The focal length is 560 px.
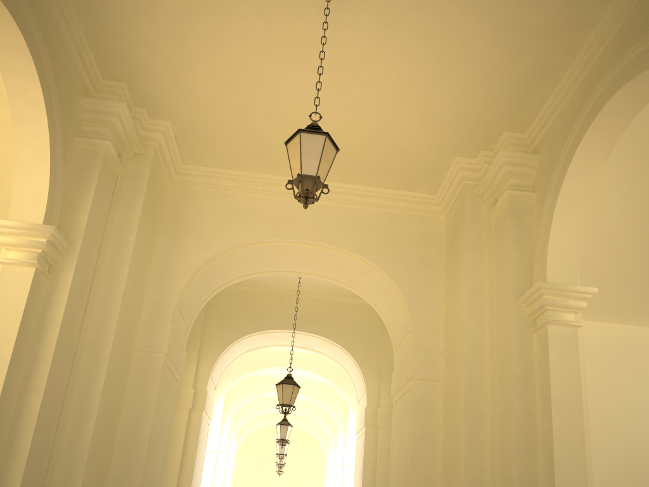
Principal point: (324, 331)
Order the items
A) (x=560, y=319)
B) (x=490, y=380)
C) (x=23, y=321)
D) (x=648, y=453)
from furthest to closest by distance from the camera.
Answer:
(x=648, y=453)
(x=490, y=380)
(x=560, y=319)
(x=23, y=321)

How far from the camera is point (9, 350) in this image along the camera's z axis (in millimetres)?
5659

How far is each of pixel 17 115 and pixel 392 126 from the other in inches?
177

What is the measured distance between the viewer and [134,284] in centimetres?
756

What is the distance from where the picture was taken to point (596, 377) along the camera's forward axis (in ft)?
43.4

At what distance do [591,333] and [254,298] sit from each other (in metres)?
8.22

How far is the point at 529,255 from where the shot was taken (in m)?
6.91

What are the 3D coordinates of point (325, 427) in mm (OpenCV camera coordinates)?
(43, 4312, 25212)

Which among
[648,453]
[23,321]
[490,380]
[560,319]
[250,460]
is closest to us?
[23,321]

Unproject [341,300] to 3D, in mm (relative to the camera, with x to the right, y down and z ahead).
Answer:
(401, -744, 13239)

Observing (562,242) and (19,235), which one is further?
(562,242)

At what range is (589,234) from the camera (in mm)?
9866

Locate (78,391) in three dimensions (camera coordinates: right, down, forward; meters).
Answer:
(-2.96, 0.72, 6.69)

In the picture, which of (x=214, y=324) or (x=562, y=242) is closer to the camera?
(x=562, y=242)

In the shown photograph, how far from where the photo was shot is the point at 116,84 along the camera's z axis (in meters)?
7.11

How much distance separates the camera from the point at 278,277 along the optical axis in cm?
1251

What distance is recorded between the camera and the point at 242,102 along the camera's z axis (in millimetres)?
7285

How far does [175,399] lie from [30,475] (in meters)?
3.34

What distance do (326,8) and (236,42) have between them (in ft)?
3.81

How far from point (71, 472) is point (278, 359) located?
11811 millimetres

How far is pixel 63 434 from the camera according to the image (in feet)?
21.2

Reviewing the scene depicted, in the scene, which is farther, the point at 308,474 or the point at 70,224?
the point at 308,474

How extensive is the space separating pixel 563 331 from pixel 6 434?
608 cm
